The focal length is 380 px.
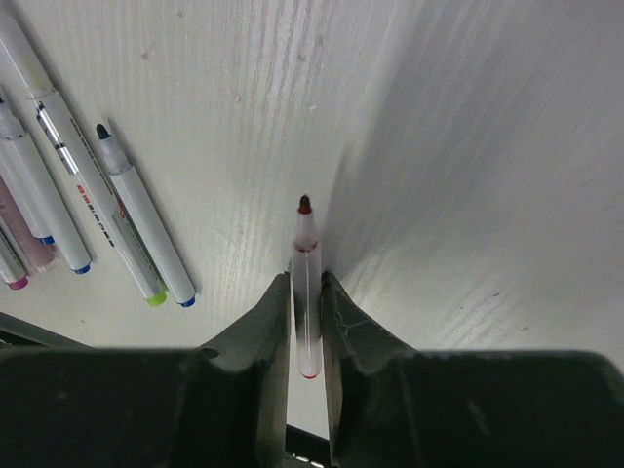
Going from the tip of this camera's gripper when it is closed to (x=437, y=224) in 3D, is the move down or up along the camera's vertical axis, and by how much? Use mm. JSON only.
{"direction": "up", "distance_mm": 20}

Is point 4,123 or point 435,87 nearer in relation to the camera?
point 435,87

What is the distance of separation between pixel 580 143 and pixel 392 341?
0.068m

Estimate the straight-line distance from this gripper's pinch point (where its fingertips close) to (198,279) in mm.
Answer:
54

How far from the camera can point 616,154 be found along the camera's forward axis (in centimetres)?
9.3

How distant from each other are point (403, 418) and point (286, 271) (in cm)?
11.9

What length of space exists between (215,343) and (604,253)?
112 mm

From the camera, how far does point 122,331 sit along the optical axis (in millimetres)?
226

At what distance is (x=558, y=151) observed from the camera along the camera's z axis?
0.316 ft

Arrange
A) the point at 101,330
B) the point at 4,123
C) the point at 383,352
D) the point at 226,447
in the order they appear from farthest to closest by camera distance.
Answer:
1. the point at 101,330
2. the point at 4,123
3. the point at 383,352
4. the point at 226,447

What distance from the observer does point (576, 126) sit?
0.091 metres

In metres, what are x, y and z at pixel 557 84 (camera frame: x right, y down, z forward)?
(0.057, -0.035, 0.087)

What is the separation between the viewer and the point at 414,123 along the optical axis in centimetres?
10.1

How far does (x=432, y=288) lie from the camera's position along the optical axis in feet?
0.454

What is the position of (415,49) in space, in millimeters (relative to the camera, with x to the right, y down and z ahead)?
(25, -44, 90)

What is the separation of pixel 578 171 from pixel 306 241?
0.077 meters

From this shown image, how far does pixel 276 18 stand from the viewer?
3.67 inches

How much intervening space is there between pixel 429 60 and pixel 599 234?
0.071m

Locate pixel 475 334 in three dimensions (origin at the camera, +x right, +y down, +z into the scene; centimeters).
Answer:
(6.4, 3.9, 14.8)

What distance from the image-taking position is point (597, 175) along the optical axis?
9.8 centimetres

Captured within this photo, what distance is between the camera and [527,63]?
0.086 meters

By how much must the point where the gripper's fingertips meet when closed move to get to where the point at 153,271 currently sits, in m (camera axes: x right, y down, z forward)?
(-0.069, -0.001, 0.020)

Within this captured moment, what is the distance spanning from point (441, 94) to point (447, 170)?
2.2 centimetres

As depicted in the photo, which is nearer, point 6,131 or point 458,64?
point 458,64

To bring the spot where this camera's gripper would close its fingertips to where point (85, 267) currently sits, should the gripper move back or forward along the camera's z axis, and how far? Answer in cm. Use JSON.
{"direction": "forward", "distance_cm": 3.0}

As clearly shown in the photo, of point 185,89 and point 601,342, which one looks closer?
point 185,89

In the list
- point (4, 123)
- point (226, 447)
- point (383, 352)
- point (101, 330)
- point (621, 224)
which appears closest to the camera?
point (226, 447)
